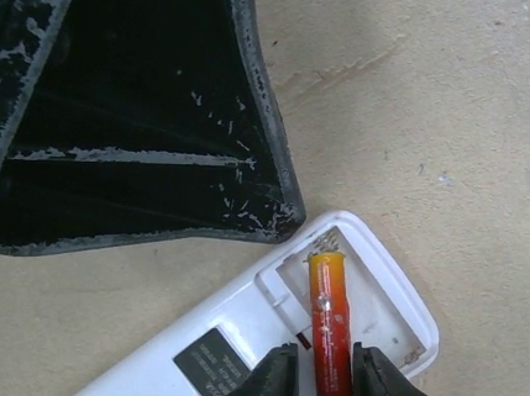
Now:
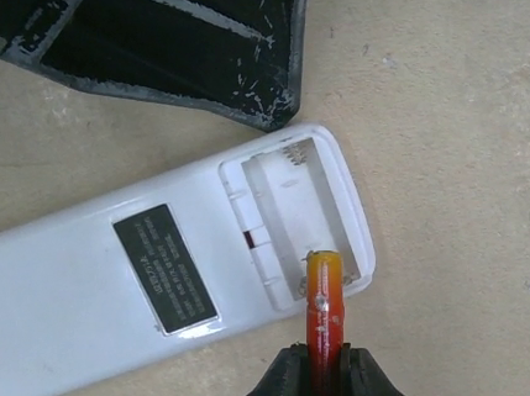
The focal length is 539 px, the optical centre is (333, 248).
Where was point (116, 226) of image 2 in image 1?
[176, 360]
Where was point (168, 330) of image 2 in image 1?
out of view
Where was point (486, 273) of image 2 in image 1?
out of view
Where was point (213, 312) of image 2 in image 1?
out of view
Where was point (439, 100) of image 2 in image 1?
[500, 215]
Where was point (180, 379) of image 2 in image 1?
out of view
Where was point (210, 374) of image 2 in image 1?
out of view
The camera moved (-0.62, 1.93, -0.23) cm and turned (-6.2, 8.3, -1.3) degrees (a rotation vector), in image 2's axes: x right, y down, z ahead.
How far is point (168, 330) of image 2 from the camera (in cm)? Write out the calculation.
In image 1: out of view, so can't triangulate
Depth ≈ 16.2 cm
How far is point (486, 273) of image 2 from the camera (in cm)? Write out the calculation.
In image 1: out of view, so can't triangulate
Depth ≈ 18.2 cm
